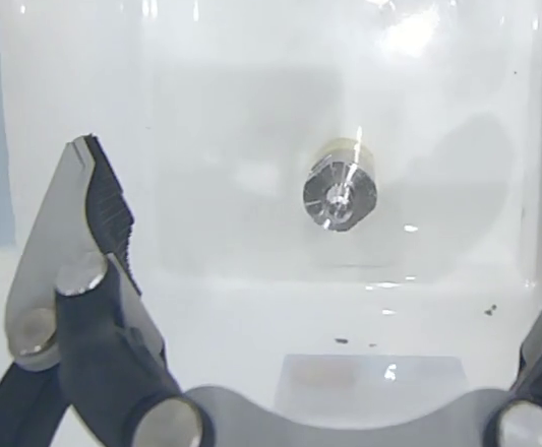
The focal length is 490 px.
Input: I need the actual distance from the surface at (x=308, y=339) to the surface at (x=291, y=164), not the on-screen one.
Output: 8.2 cm or so.
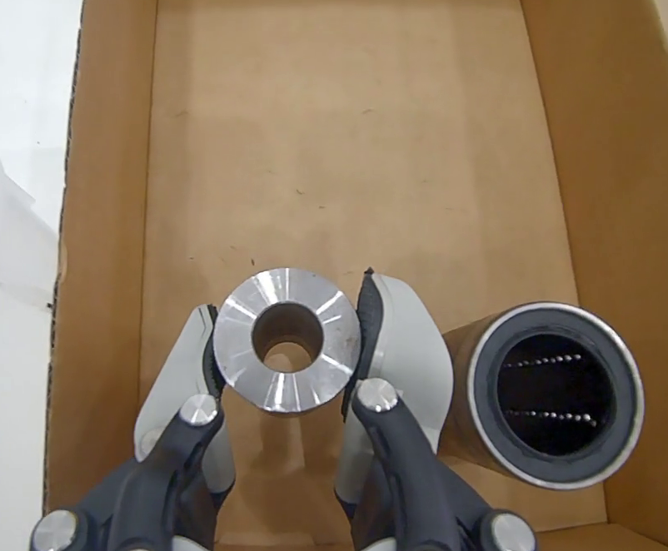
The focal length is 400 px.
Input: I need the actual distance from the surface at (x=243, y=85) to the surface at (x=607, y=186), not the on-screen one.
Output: 17.8 cm or so.
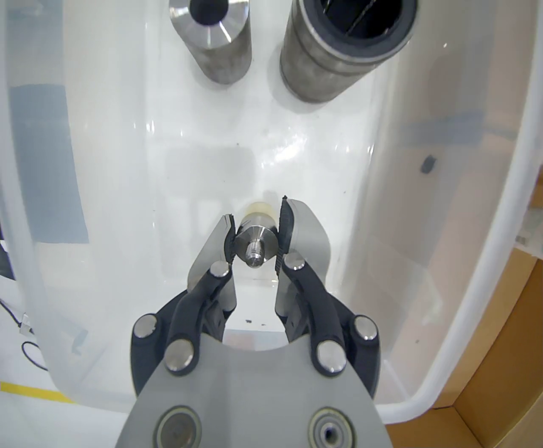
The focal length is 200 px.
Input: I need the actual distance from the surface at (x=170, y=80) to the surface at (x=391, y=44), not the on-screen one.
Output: 13.8 cm or so.
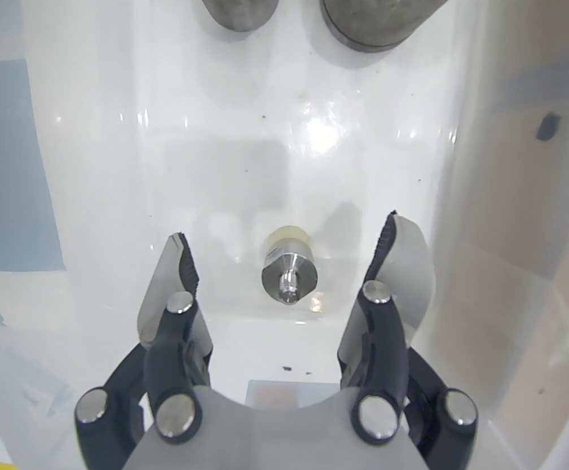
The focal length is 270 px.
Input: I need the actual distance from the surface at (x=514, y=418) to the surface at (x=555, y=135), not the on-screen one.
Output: 11.1 cm or so.
